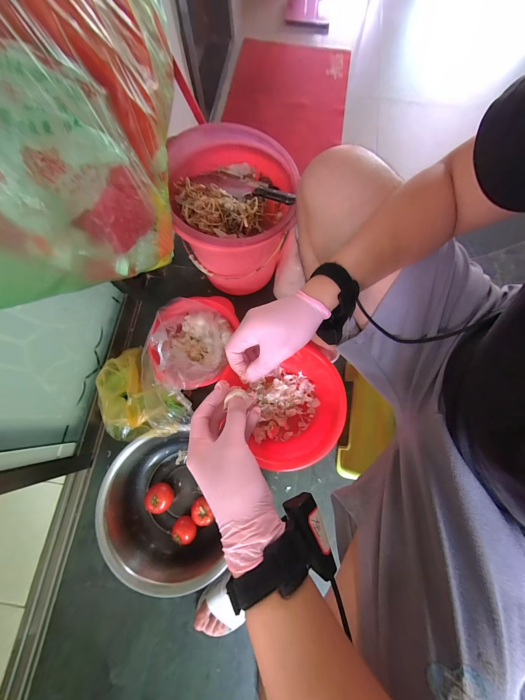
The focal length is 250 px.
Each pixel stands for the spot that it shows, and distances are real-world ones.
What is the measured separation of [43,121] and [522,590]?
0.68 meters

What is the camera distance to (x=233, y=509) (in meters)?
0.22

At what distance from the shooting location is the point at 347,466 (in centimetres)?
69.3

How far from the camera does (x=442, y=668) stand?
0.22 m

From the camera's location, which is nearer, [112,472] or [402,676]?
[402,676]

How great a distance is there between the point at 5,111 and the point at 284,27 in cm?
246.6

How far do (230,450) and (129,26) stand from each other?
20.12 inches

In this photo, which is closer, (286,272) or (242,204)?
(242,204)

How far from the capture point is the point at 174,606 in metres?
0.66

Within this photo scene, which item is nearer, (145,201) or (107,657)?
(145,201)

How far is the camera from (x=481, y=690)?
21.5cm

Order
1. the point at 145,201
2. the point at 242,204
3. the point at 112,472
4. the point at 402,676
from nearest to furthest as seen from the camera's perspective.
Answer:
1. the point at 402,676
2. the point at 145,201
3. the point at 242,204
4. the point at 112,472

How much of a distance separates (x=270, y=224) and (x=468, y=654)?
0.76 m

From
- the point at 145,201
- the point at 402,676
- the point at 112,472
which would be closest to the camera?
the point at 402,676

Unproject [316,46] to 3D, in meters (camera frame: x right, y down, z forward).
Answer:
(0.349, -1.953, 1.608)

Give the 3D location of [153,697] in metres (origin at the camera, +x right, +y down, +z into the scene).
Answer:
(-0.268, 0.849, 0.610)

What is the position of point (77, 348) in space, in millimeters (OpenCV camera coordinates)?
(-494, -5, 667)

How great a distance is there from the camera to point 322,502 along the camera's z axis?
0.72 m

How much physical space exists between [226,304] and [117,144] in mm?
467

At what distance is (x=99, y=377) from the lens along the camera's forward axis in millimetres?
667

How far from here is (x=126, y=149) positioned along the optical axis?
33.0cm

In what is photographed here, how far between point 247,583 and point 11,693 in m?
1.02

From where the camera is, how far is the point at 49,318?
1.861 feet
